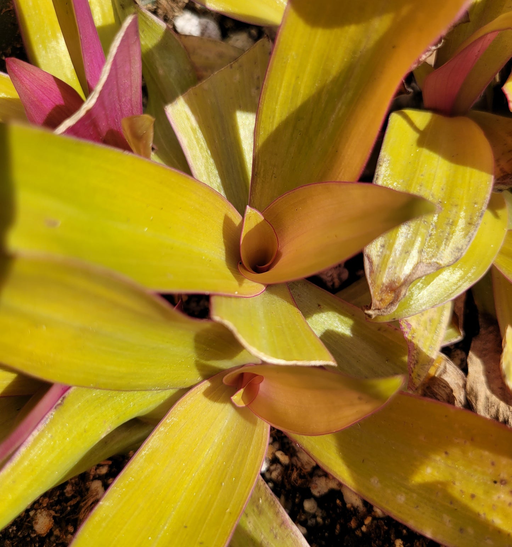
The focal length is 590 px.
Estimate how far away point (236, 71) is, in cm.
28.7
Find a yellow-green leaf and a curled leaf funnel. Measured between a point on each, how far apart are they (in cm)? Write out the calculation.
Yellow-green leaf: pixel (438, 180), depth ≈ 24.3 cm
Curled leaf funnel: pixel (309, 397), depth ≈ 21.5 cm
Difference in the image plane ≈ 10.0 cm
Depth difference = 24.3 − 21.5 = 2.8 cm
Distance = √(difference in the image plane² + depth difference²) = √(10.0² + 2.8²) = 10.4 cm
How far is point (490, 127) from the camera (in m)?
0.276
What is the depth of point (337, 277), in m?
0.324
